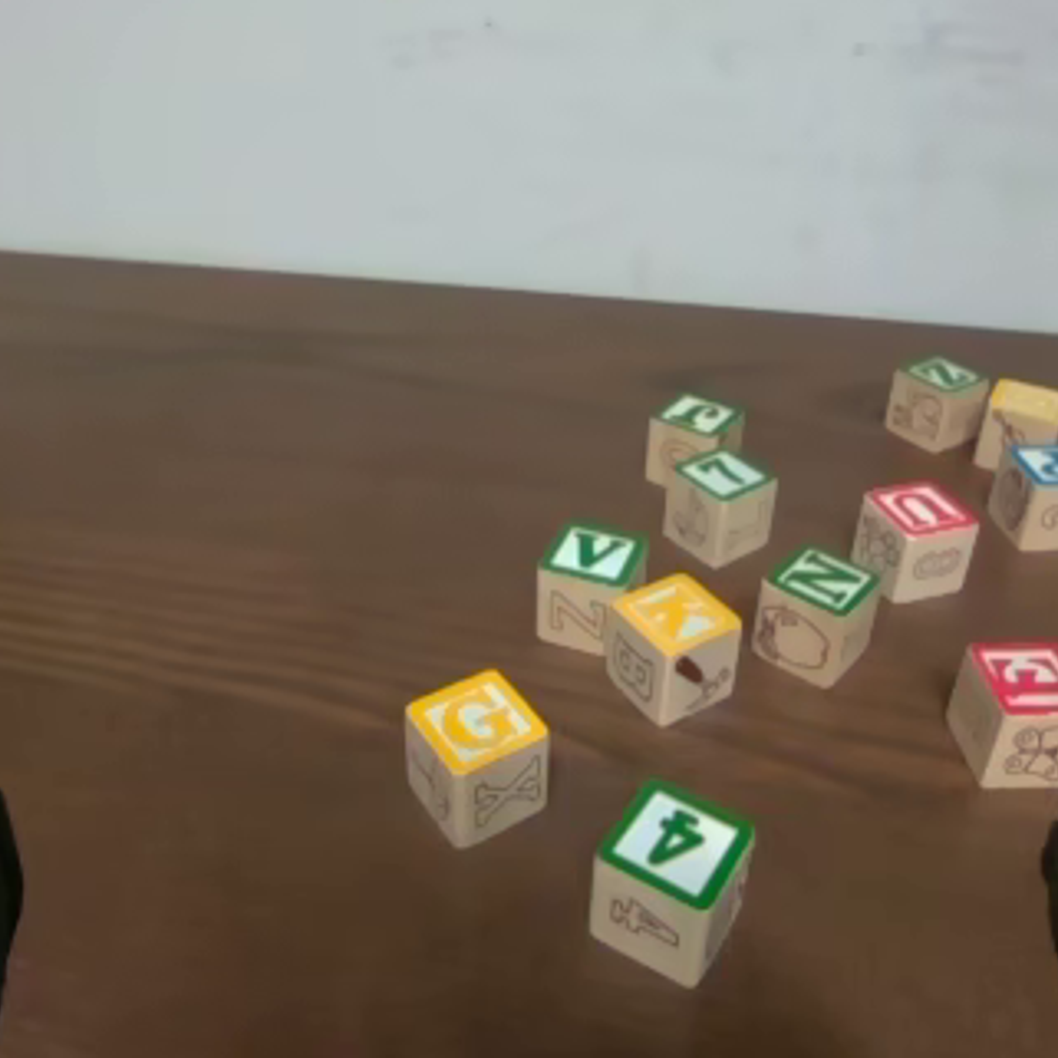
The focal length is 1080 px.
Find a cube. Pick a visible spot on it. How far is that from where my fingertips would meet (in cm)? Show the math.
Where the fingertips would meet: at (513, 845), depth ≈ 9.5 cm
Cube: at (674, 855), depth ≈ 25.6 cm
Forward = object depth - fingertip depth = 25.6 - 9.5 = 16.1 cm
Right of the fingertips ≈ 3.7 cm
Down from the fingertips ≈ 5.9 cm
Distance = √(forward² + right² + down²) = √(16.1² + 3.7² + 5.9²) = 17.5 cm
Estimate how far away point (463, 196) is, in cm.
60.7
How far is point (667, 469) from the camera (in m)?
0.443
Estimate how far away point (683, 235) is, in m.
0.596
